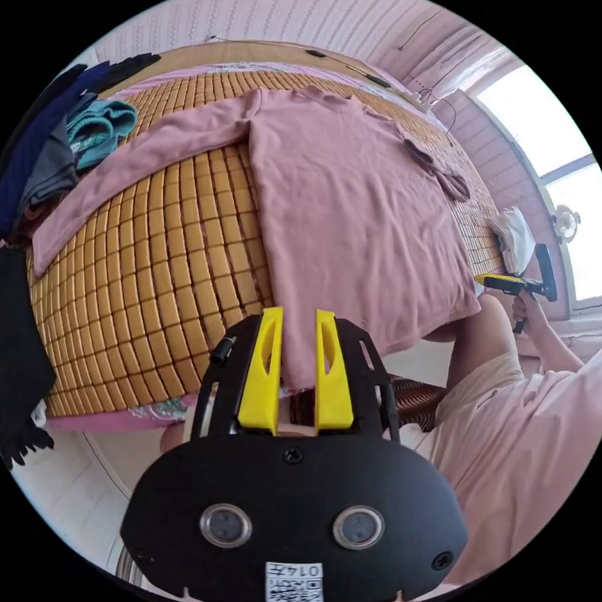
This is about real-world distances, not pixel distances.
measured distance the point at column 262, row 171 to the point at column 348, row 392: 13 inches
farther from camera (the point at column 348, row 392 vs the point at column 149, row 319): the point at column 149, row 319
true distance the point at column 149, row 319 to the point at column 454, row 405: 25 inches
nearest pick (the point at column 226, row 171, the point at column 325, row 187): the point at column 226, row 171
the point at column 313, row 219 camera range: 11 inches
